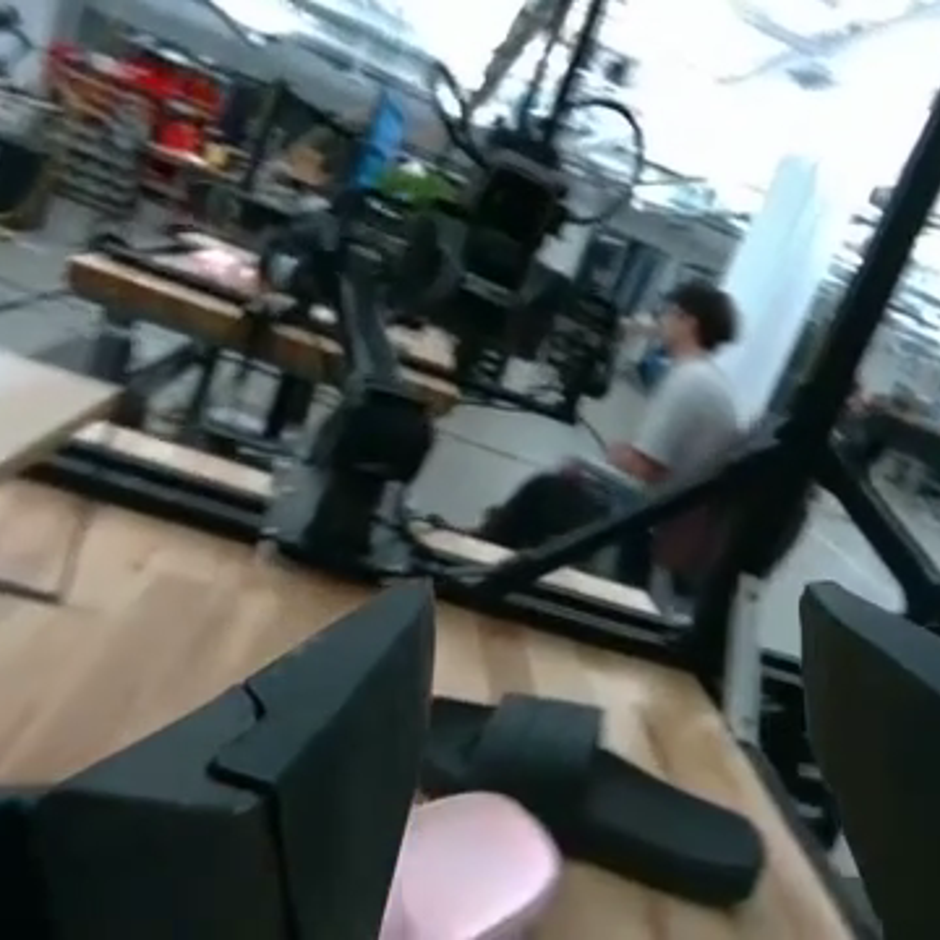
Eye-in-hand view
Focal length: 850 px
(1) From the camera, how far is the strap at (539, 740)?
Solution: Depth: 503 millimeters.
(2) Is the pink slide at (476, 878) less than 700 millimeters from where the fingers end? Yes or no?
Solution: yes
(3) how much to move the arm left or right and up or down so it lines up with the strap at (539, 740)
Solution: Go 20 millimeters to the left and 264 millimeters down.
